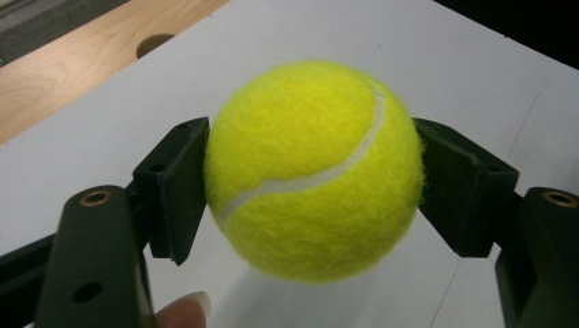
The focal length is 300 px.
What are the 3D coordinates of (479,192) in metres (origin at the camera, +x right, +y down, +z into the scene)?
(0.050, 0.007, 0.077)

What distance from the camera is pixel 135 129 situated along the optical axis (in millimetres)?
225

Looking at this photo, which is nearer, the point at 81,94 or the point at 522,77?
the point at 81,94

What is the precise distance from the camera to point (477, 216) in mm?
79

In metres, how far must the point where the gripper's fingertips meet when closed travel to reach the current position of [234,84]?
0.169

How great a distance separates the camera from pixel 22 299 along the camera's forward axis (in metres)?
0.064

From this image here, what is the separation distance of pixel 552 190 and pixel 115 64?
0.333 meters

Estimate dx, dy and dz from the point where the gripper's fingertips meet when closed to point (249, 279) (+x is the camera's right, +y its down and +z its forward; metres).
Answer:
(-0.029, 0.075, 0.072)

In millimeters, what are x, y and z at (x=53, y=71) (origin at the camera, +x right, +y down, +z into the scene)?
(-221, -87, 275)

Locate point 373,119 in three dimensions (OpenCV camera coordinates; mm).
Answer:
(23, -12, 82)

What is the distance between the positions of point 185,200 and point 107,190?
20 mm

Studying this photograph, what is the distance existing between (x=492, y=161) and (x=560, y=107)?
290 millimetres

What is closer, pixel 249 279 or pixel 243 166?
pixel 243 166

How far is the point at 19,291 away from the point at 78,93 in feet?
0.849

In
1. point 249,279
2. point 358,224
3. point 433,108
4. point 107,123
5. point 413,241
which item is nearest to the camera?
point 358,224

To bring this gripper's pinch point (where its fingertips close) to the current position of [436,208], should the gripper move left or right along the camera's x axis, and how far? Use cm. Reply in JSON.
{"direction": "right", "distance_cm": 4.2}

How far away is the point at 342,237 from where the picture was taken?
0.258 ft

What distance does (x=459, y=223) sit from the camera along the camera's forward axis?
83 millimetres

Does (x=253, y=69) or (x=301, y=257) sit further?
(x=253, y=69)

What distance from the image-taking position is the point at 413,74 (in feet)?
0.928

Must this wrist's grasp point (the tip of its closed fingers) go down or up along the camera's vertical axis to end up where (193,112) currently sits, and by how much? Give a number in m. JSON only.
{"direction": "up", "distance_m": 0.036}

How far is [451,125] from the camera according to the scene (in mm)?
257

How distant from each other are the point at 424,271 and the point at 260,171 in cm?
16.3

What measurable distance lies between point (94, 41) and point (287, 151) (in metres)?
0.320

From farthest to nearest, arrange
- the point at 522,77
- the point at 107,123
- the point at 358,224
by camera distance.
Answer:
the point at 522,77 > the point at 107,123 > the point at 358,224

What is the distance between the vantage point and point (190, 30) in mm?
286

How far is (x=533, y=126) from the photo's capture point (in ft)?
0.868
